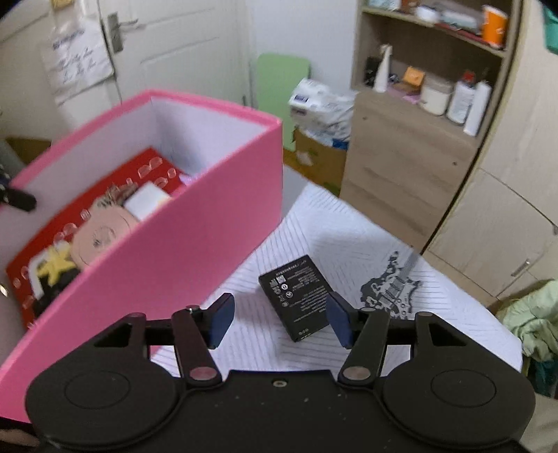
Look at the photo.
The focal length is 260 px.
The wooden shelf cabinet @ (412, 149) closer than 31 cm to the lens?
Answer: no
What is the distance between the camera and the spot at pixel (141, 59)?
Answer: around 84.7 cm
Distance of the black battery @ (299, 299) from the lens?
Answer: around 20.4 cm
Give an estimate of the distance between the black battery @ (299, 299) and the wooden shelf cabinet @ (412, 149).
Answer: around 81.8 cm
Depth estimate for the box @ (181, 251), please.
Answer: around 14.8 cm
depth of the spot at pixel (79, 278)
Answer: around 9.2 cm
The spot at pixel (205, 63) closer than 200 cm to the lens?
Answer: yes
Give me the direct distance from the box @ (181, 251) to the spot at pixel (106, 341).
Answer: around 8.5 cm
